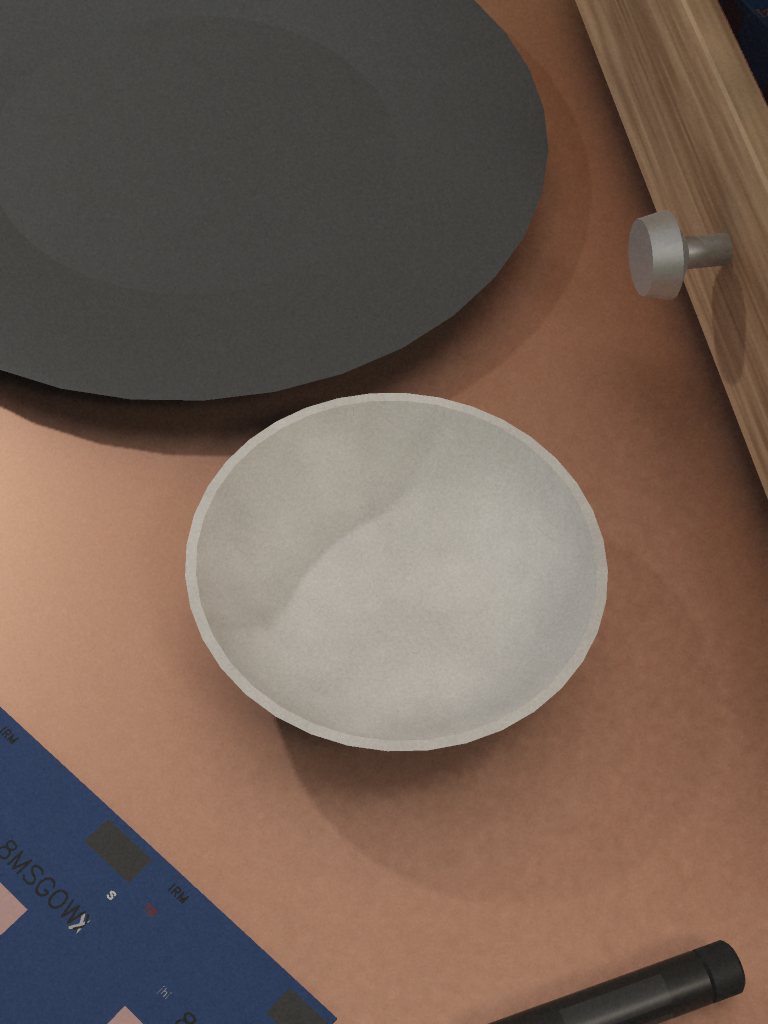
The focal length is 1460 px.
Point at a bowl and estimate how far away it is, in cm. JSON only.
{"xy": [396, 572], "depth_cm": 43.5}
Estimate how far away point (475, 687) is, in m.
0.411
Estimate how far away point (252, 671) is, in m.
0.398
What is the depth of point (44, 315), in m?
0.477
